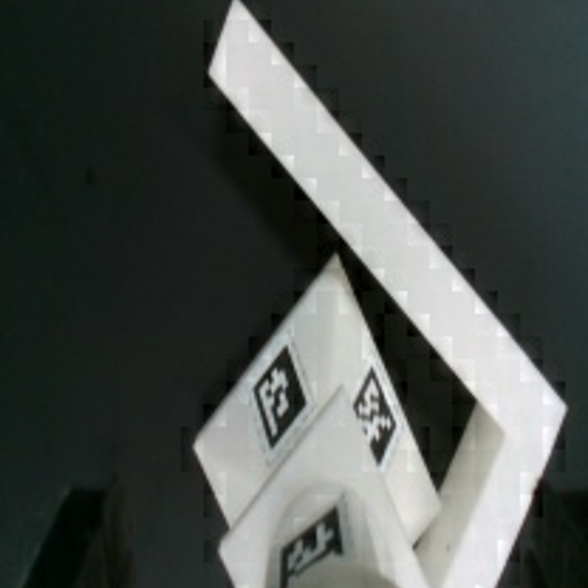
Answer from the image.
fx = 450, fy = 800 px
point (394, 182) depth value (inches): 8.3
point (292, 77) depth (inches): 6.9
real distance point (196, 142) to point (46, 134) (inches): 2.7
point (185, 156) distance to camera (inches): 8.2
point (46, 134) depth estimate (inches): 8.1
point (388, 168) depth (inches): 8.2
